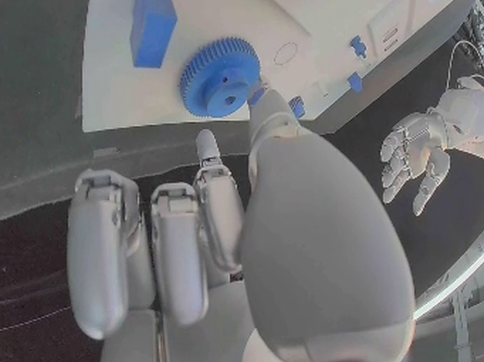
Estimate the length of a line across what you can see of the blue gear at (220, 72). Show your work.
Real size ≈ 5.4 cm
Edges: (198, 115), (239, 39)
Apparent size = √((239 - 198)² + (115 - 39)²) = 86 px
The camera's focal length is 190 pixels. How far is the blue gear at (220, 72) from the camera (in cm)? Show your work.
Depth = focal length · real size / apparent size = 190 · 5.4 / 86 = 11.9 cm
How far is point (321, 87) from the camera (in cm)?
27.4
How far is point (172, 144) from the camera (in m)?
0.200
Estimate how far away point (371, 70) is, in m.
0.319
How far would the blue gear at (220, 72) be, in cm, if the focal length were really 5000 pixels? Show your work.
Depth = focal length · real size / apparent size = 5000 · 5.4 / 86 = 314.0 cm
